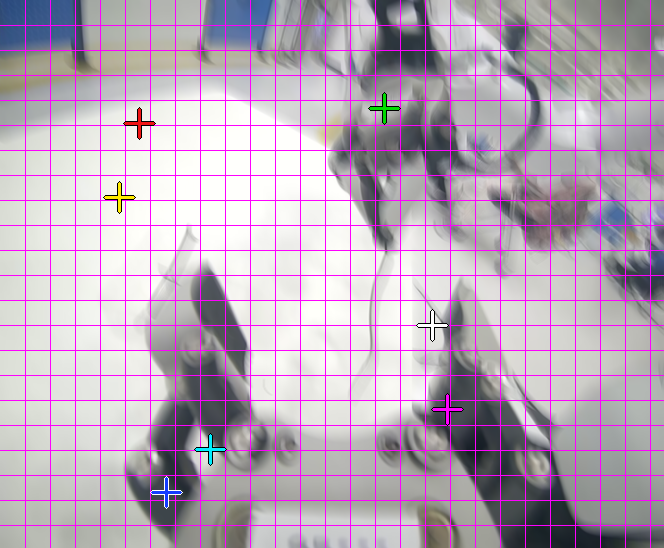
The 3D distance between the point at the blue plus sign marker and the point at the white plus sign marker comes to 141.8 centimetres.
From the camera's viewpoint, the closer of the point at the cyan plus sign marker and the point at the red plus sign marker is the point at the cyan plus sign marker.
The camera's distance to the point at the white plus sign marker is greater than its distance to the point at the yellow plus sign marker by 105.4 centimetres.
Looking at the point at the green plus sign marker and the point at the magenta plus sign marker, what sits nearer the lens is the point at the magenta plus sign marker.
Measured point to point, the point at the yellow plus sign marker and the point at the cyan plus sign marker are 30.0 centimetres apart.
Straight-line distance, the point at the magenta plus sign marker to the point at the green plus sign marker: 17.1 centimetres.
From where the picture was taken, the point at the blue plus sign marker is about 5.6 centimetres away.
